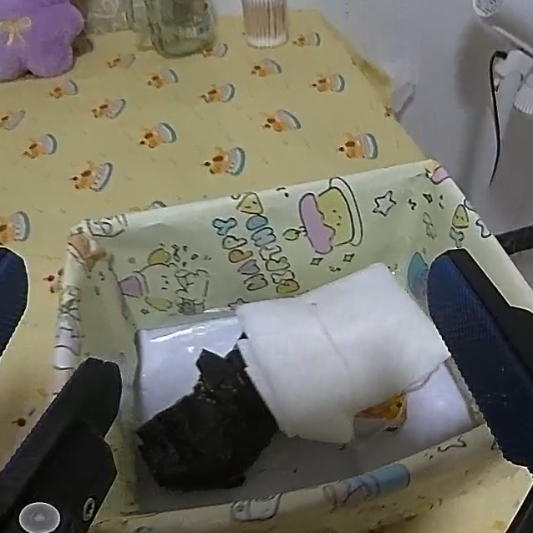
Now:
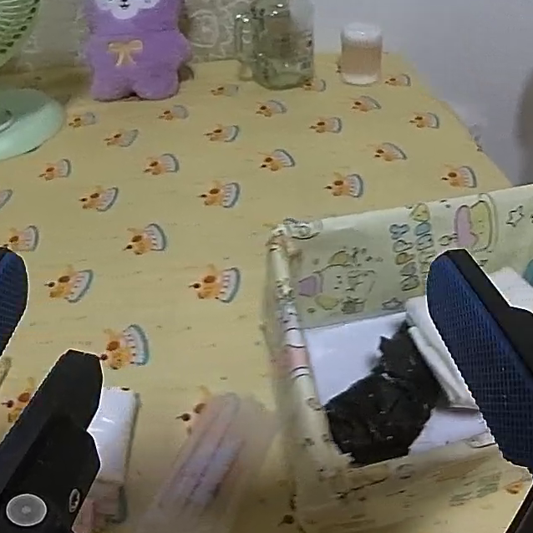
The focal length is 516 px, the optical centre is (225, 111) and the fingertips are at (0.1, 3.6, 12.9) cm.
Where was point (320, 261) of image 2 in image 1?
[136, 260]
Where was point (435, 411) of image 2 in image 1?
[275, 437]
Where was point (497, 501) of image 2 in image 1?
out of view
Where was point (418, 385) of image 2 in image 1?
[245, 409]
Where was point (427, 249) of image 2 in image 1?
[269, 245]
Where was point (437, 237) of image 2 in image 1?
[279, 231]
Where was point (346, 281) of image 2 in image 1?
[174, 281]
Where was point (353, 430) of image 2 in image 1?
[168, 455]
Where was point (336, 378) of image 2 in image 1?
[169, 390]
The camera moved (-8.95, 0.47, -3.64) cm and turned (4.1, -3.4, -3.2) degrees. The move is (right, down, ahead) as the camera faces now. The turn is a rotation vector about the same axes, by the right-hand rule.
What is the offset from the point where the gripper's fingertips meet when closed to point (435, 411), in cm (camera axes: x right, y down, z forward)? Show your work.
In image 1: (275, 437)
Lens distortion: too large to triangulate
Depth by eye: about 24.5 cm
Right of the camera: about 12.2 cm
Down from the camera: about 17.5 cm
Offset = (right, down, depth) - fingertips = (12.2, 17.5, 24.5) - (0.1, 3.6, 12.9) = (12.1, 13.9, 11.6) cm
Would closing now pinch that exact spot? no
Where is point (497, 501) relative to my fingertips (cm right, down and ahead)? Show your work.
In image 1: out of view, so can't triangulate
Depth by eye: about 18.9 cm
Right of the camera: about 14.7 cm
Down from the camera: about 21.1 cm
Offset = (right, down, depth) - fingertips = (14.7, 21.1, 18.9) - (0.1, 3.6, 12.9) = (14.6, 17.5, 6.0) cm
Would closing now pinch that exact spot? no
